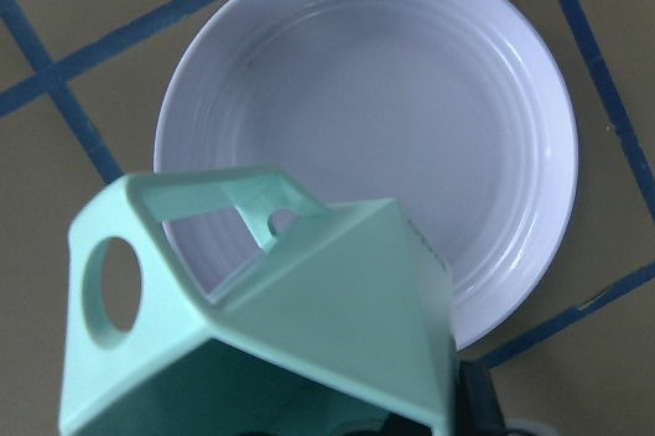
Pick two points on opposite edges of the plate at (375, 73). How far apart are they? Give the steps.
Physical size ≈ 19.2 cm
Edge pixels: (216, 15), (567, 221)
Size in the image = √((567 - 216)² + (221 - 15)²) = 407 px
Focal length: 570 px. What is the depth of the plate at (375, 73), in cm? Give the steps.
Depth = focal length × physical size / size in the image = 570 × 19.2 / 407 = 26.9 cm
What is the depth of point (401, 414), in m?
0.126
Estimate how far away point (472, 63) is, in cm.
28.7
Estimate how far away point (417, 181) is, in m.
0.299
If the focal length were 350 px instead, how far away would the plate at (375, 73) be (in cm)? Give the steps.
Depth = focal length × physical size / size in the image = 350 × 19.2 / 407 = 16.5 cm
